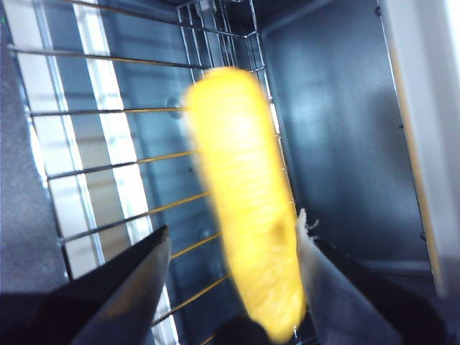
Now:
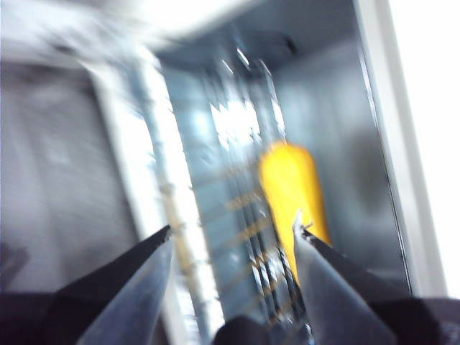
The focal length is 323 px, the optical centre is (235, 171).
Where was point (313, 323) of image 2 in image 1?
on the gripper
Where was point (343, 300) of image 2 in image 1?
on the gripper
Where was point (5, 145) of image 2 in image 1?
out of view
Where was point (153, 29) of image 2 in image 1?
out of view
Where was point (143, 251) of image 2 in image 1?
on the gripper
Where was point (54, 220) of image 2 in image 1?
out of view
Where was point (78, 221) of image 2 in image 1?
out of view
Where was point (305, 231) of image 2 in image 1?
on the gripper
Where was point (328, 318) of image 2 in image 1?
on the gripper
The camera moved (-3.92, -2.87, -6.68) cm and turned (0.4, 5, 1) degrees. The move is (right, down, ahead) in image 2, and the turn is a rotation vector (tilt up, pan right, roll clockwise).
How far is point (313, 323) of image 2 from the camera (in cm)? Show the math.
Same point in image 1: it moves with the camera, so can't triangulate
Estimated depth ~ 10.9 cm
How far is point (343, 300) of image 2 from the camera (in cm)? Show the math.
Same point in image 1: it moves with the camera, so can't triangulate
Estimated depth ~ 8.8 cm
